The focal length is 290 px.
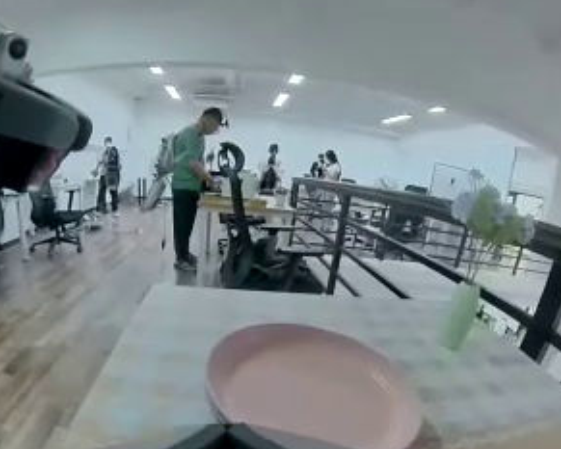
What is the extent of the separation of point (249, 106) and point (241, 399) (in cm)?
514.4

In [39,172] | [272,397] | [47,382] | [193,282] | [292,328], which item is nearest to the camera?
[39,172]

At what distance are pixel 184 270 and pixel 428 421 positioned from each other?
286.1 cm

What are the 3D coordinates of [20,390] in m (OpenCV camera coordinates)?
(-1.261, 0.766, 0.921)

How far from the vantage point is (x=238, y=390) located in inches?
12.29

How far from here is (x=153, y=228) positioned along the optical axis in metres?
4.45

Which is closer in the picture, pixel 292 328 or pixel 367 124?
pixel 292 328

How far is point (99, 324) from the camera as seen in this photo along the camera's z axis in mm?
1643

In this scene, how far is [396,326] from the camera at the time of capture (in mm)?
574

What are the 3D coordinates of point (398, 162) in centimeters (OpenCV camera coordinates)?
(206.8, -111.5, 515.6)

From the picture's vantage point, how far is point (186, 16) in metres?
2.74

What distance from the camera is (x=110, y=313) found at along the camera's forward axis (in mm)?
1817

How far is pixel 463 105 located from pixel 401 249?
136.77 inches

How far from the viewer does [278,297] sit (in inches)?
25.47

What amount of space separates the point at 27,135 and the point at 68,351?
5.755 feet

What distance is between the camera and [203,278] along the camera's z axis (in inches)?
105.23

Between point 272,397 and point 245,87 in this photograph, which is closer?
point 272,397

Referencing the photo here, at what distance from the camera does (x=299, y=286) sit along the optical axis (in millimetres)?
1659

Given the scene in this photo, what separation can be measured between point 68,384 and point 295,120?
16.068 feet

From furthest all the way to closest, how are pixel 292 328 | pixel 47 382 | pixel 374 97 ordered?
pixel 374 97
pixel 47 382
pixel 292 328

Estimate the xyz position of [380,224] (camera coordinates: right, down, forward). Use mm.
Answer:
(1369, -23, 4002)

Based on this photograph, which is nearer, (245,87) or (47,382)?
(47,382)

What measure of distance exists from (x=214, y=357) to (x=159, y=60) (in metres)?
3.54
